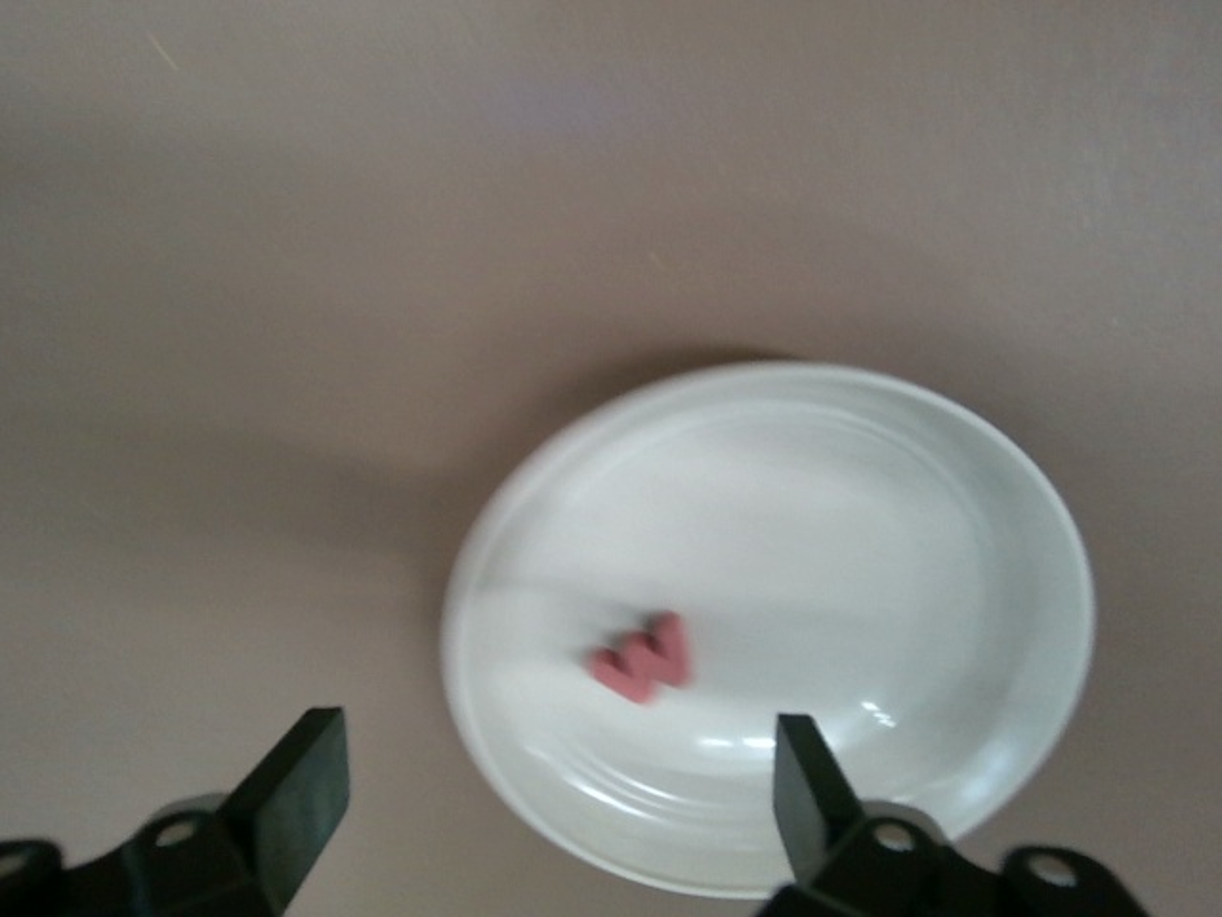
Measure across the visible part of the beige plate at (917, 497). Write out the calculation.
Actual size ≈ 19.8 cm
Edges: (453, 719), (1075, 528)
Size in pixels = √((1075 - 453)² + (719 - 528)²) = 651 px
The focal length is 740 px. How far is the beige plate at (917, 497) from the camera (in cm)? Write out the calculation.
Distance from the camera = focal length · actual size / size in pixels = 740 · 19.8 / 651 = 22.5 cm
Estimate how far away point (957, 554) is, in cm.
23.6
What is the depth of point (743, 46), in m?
0.190
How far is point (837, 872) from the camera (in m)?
0.098
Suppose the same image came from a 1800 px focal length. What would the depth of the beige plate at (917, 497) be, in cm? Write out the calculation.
Distance from the camera = focal length · actual size / size in pixels = 1800 · 19.8 / 651 = 54.7 cm
